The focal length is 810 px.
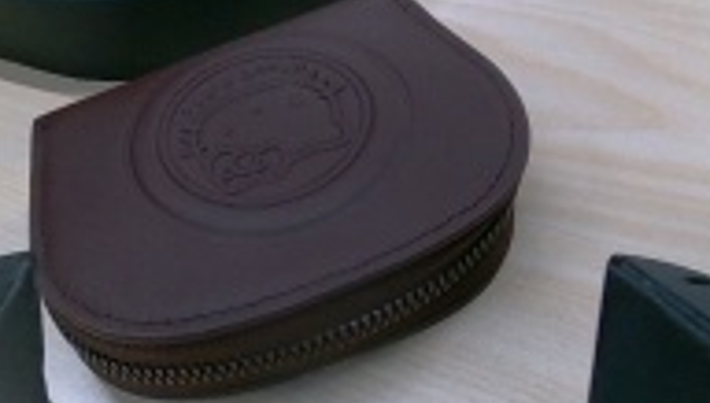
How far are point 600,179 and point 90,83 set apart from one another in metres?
0.147

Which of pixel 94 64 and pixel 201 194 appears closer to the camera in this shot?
pixel 201 194

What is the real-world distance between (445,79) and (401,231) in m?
0.042

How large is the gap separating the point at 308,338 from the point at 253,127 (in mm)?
50

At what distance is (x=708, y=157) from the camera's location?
0.192m

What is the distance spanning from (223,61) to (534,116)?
0.253ft

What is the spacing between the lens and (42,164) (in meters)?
0.178

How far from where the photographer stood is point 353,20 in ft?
0.647

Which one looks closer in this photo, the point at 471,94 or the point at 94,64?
the point at 471,94

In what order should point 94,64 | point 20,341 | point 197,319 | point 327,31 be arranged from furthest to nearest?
1. point 94,64
2. point 327,31
3. point 197,319
4. point 20,341

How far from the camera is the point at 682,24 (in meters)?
0.220

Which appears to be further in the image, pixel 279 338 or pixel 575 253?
pixel 575 253

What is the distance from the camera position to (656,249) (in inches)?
6.98

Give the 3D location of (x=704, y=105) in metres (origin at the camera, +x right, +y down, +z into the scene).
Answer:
(0.080, -0.022, 0.201)

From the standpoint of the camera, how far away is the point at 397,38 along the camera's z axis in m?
0.191

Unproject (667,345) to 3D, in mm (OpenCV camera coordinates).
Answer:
(32, 15, 87)

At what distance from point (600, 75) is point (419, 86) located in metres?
0.057

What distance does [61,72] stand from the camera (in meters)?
0.241

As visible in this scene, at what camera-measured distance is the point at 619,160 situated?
194mm

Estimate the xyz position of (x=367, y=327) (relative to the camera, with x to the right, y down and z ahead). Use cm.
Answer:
(0.2, 2.5, 15.9)

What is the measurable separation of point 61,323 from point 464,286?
0.082 meters

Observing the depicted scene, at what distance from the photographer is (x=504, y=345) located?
16.6 centimetres

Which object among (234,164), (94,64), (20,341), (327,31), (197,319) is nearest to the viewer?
(20,341)
